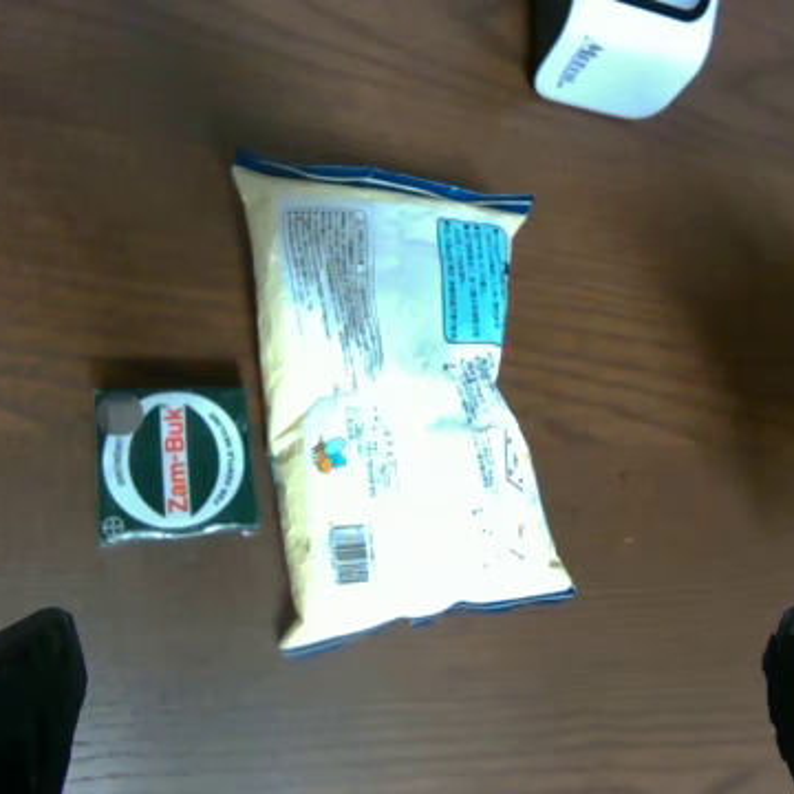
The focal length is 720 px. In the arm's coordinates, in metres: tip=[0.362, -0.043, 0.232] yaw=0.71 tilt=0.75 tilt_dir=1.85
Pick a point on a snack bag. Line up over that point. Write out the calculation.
Snack bag: pixel (420, 541)
Spot straight below the gripper: (218, 579)
Offset right in the image ≈ 0.077 m
Offset up in the image ≈ 0.016 m
Image right, in the arm's axes = (cos(yaw), sin(yaw)) = (cos(0.71), sin(0.71)) = (0.758, 0.652)
Image up, in the arm's axes = (-sin(yaw), cos(yaw)) = (-0.652, 0.758)
Move = offset right × image right + offset up × image up = 0.077 × (0.758, 0.652) + 0.016 × (-0.652, 0.758) = (0.048, 0.062) m
Goal = tip + move = (0.362, -0.043) + (0.048, 0.062) = (0.410, 0.019) m
Distance to move = √(0.048² + 0.062²) = 0.078 m
Lined up before the move (within 0.02 m)? 0.078 ≥ 0.02, so no
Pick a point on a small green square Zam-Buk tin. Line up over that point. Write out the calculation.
Small green square Zam-Buk tin: pixel (175, 431)
Spot straight below the gripper: (218, 579)
Offset right in the image ≈ -0.024 m
Offset up in the image ≈ 0.060 m
Image right, in the arm's axes = (cos(yaw), sin(yaw)) = (cos(0.71), sin(0.71)) = (0.758, 0.652)
Image up, in the arm's axes = (-sin(yaw), cos(yaw)) = (-0.652, 0.758)
Move = offset right × image right + offset up × image up = -0.024 × (0.758, 0.652) + 0.060 × (-0.652, 0.758) = (-0.057, 0.030) m
Goal = tip + move = (0.362, -0.043) + (-0.057, 0.030) = (0.305, -0.013) m
Distance to move = √((-0.057)² + 0.030²) = 0.064 m
Lined up before the move (within 0.02 m)? 0.064 ≥ 0.02, so no
